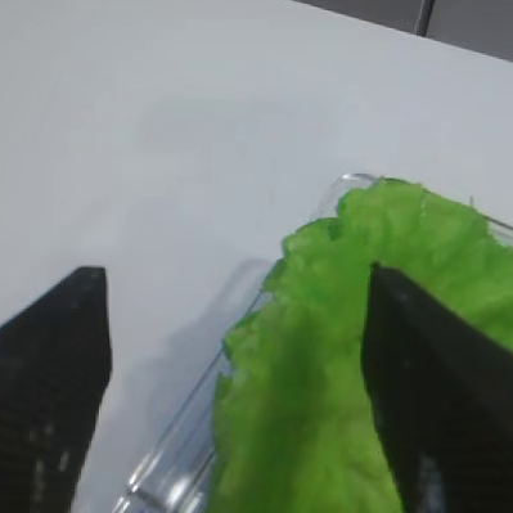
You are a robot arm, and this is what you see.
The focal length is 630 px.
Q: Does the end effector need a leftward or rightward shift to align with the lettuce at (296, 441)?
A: Right.
